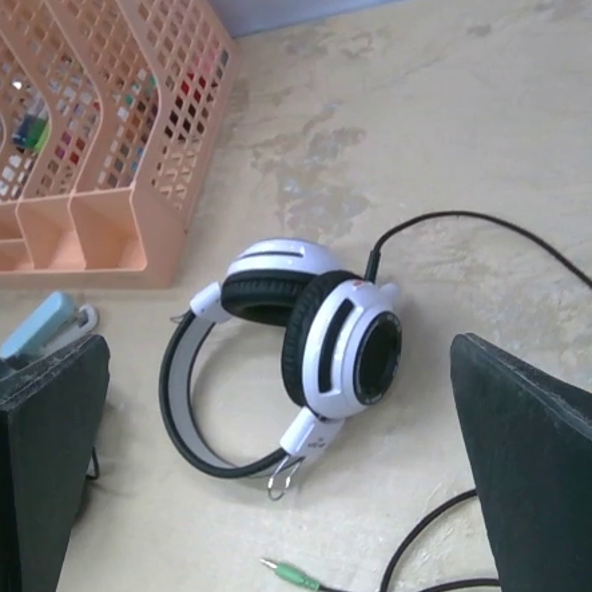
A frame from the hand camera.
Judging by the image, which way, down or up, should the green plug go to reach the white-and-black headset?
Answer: up
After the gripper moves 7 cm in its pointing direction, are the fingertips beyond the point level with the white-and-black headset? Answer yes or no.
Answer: No.
